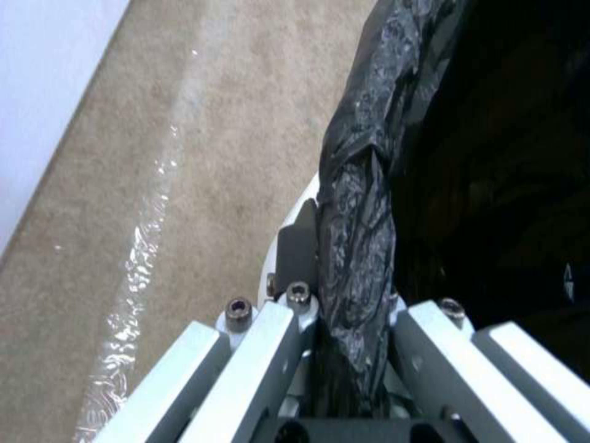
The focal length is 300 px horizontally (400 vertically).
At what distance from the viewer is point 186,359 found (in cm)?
7.3

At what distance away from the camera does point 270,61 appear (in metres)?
0.69

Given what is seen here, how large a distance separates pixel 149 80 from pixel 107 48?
9.1 centimetres

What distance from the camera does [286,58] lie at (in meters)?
0.71

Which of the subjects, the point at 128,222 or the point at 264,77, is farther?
the point at 264,77

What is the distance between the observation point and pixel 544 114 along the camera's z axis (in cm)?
17.0

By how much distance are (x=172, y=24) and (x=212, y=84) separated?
16.3 cm

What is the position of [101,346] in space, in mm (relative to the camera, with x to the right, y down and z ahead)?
(-250, 122, 386)

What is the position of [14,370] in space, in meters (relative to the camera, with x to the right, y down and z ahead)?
(-0.333, 0.134, 0.355)

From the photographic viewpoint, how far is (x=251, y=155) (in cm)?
56.9

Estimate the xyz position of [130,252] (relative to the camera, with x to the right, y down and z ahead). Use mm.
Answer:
(-243, 35, 443)

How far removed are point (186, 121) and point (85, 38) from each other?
186mm

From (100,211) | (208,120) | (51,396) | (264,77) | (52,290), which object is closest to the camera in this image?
(51,396)

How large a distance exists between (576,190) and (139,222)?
499 millimetres

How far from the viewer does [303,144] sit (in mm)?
612

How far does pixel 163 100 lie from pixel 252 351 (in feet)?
1.93

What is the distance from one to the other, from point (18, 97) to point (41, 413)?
29.3 centimetres

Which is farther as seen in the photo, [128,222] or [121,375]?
[128,222]

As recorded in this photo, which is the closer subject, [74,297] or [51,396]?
[51,396]

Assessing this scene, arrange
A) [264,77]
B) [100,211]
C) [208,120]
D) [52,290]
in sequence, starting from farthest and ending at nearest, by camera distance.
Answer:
[264,77], [208,120], [100,211], [52,290]

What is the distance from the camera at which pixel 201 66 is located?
634mm

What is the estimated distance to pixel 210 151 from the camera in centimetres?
55.1

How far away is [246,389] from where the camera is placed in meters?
0.07
